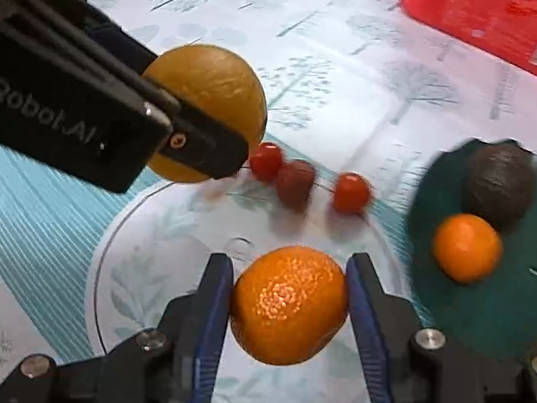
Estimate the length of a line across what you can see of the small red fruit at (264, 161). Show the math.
Physical size ≈ 2.7 cm
Opposite edges: (257, 178), (274, 143)
Size in pixels = √((274 − 257)² + (178 − 143)²) = 39 px
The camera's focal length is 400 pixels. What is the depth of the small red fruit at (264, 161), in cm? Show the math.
Distance from the camera = focal length × physical size / size in pixels = 400 × 2.7 / 39 = 27.7 cm
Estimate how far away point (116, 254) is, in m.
0.228
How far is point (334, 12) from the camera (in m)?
0.479
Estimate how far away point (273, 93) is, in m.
0.352
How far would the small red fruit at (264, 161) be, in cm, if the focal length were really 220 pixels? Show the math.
Distance from the camera = focal length × physical size / size in pixels = 220 × 2.7 / 39 = 15.2 cm
